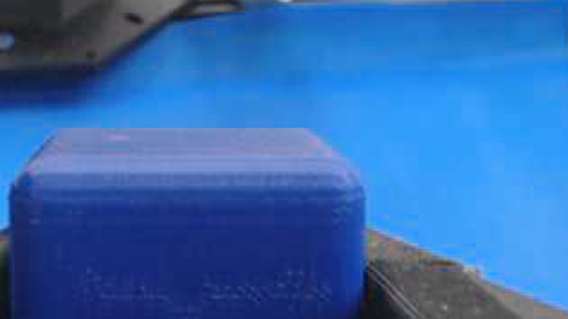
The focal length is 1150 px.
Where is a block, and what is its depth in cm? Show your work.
Position in the image: (188, 307)
Edges: (11, 306), (359, 306)
Span in pixels = 359 − 11 = 348 px
True span ≈ 4.2 cm
Depth = focal length × true span / span in pixels = 1150 × 4.2 / 348 = 13.9 cm
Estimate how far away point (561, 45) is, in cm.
62.8
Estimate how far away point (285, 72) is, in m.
0.61
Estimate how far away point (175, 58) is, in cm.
60.9
